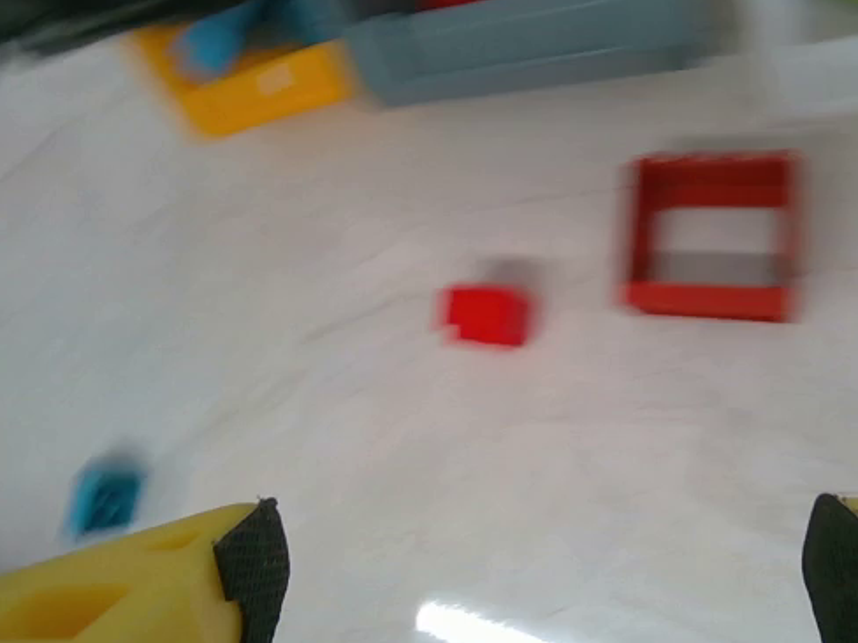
(1) If this shot were displayed mirrored, like a selfie preview, is the red open-frame brick at pixel [711, 234] on the left or right of the small red brick at pixel [487, 313]?
Solution: left
(2) A mislabeled point sits on the small red brick at pixel [487, 313] although it was supposed to mark the red open-frame brick at pixel [711, 234]. Is the mistake an offset to the right or left?
Solution: left
